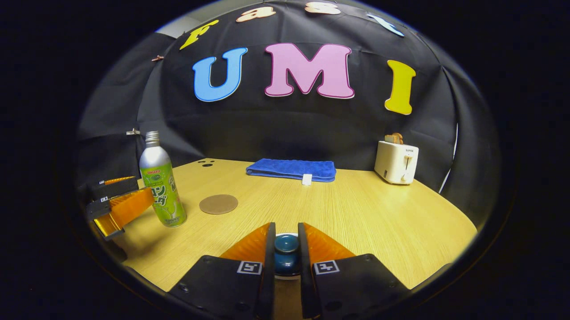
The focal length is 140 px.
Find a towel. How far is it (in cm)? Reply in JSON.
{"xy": [291, 168], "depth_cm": 62.2}
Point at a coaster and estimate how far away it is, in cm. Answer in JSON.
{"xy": [218, 204], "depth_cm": 32.2}
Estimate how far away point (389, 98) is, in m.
0.457
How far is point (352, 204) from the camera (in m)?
0.339
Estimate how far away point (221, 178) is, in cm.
52.4
